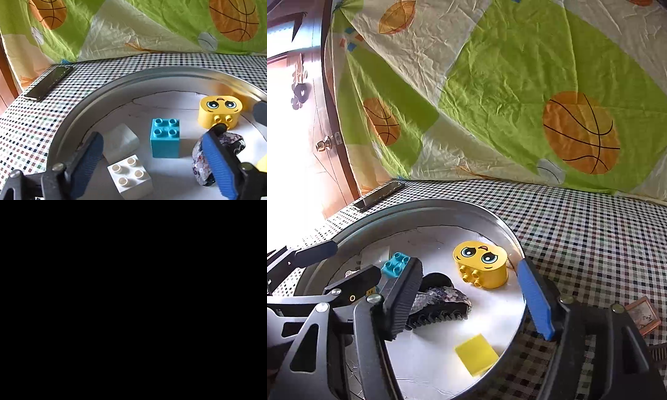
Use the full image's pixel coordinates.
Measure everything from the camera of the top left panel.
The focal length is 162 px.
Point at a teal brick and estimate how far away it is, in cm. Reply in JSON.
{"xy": [164, 138], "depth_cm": 16.6}
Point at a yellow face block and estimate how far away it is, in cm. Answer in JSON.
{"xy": [220, 108], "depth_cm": 20.4}
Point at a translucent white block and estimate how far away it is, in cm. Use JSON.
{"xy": [121, 140], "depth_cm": 18.9}
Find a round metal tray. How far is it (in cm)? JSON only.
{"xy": [72, 120], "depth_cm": 18.1}
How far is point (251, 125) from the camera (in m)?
0.208
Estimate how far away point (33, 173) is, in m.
0.166
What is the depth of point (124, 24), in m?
0.400
